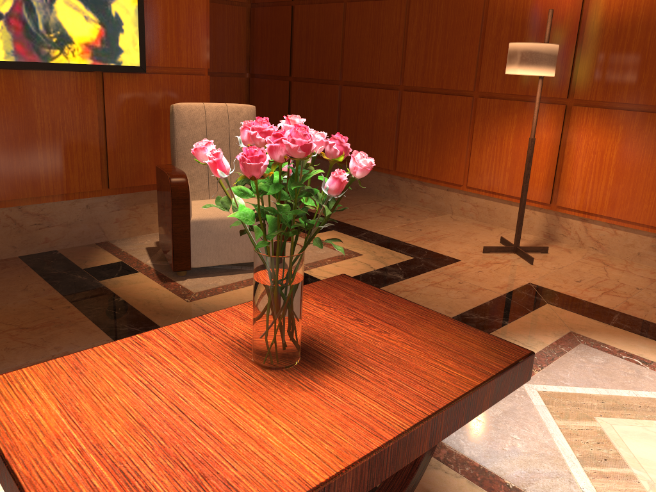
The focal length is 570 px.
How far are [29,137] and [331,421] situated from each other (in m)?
2.98

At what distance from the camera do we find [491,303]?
125 inches

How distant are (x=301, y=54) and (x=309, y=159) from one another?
5.20 meters

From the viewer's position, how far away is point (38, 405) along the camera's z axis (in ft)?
3.83

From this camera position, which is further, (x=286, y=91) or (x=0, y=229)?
(x=286, y=91)

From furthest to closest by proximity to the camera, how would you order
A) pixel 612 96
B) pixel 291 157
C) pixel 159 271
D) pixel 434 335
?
pixel 612 96, pixel 159 271, pixel 434 335, pixel 291 157

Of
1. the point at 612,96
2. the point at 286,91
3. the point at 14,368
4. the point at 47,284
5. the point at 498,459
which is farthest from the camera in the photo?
the point at 286,91

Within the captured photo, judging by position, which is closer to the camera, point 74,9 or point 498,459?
point 498,459

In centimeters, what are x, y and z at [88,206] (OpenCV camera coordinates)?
(-158, -11, 375)

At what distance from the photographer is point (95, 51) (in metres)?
3.45

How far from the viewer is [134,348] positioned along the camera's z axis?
55.8 inches

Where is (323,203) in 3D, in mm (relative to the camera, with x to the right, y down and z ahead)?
(-11, -45, 1284)

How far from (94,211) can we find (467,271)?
8.17 feet

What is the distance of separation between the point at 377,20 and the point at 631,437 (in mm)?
4303

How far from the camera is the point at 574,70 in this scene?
4.13 meters

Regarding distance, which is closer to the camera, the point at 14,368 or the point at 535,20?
the point at 14,368

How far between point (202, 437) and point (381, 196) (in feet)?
15.5

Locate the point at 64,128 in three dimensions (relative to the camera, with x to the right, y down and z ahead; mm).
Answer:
(-1622, -584, 3494)

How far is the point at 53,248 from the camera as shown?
3651 mm

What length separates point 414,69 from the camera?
5129 millimetres

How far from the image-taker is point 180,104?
3.53 meters

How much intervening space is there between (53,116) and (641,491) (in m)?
3.46

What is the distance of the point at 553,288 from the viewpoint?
11.3 feet
